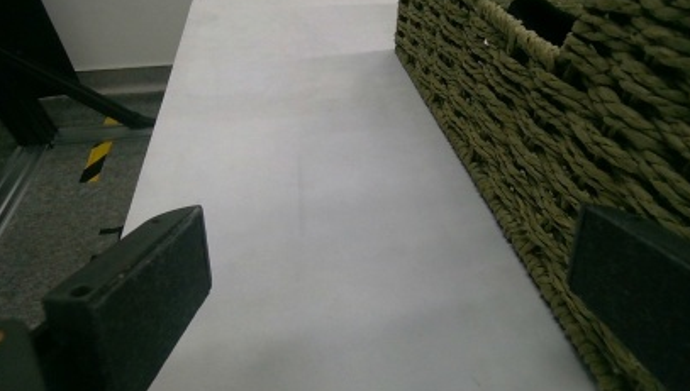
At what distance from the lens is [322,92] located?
254mm

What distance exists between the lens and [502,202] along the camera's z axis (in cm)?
17.1

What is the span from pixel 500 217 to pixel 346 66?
0.172 meters

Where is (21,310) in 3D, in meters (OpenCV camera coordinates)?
(-0.674, 0.240, 0.769)

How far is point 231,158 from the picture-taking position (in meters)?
0.202

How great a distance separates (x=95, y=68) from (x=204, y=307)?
152.7 centimetres

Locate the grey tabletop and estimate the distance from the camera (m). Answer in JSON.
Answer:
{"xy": [329, 202], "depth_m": 0.181}

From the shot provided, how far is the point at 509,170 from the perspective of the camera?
0.163 meters

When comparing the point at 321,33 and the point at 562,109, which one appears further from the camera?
the point at 321,33

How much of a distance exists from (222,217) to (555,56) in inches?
5.99

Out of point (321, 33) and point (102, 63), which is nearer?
point (321, 33)

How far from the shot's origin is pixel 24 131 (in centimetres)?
108.3

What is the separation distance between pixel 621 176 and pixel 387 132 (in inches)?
5.12

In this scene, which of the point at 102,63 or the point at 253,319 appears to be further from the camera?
the point at 102,63

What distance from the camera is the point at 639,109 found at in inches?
4.21

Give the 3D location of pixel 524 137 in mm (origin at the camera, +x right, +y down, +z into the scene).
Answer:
(75, -24, 152)

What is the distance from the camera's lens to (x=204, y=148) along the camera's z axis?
0.207 metres

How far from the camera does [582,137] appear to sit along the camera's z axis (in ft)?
0.409

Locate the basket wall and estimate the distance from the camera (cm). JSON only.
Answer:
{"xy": [531, 126], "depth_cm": 14.8}
